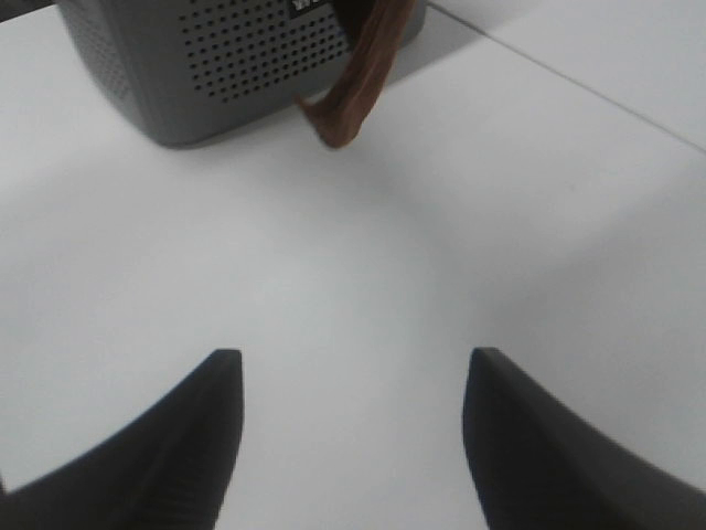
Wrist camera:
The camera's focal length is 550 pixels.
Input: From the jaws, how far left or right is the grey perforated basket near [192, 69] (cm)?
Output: Left: 10.8 centimetres.
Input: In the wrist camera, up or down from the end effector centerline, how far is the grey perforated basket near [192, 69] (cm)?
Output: Up: 4.9 centimetres.
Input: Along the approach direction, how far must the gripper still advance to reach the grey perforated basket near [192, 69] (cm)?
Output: Around 31.4 centimetres.
